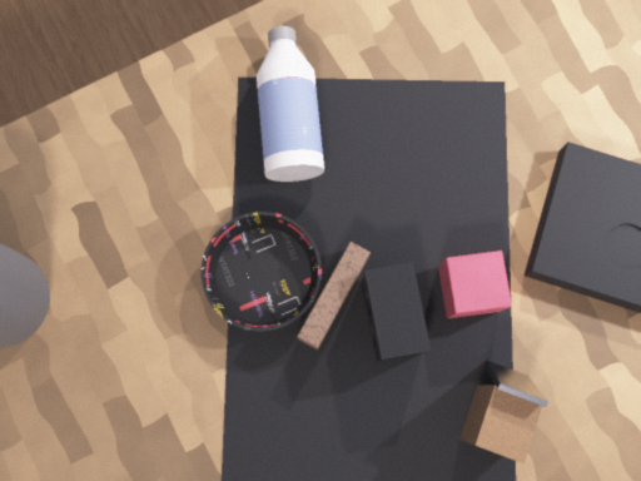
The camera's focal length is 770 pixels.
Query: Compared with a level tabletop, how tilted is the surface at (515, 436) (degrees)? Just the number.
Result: 0
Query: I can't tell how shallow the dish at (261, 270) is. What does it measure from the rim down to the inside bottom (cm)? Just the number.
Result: 3
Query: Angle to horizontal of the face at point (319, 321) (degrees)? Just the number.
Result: 0
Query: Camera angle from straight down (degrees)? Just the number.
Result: 11
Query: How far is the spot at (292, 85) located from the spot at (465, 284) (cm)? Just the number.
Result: 26
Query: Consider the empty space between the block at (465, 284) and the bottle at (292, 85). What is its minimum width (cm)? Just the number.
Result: 15
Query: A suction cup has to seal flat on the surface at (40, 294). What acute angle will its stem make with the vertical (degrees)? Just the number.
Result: 88
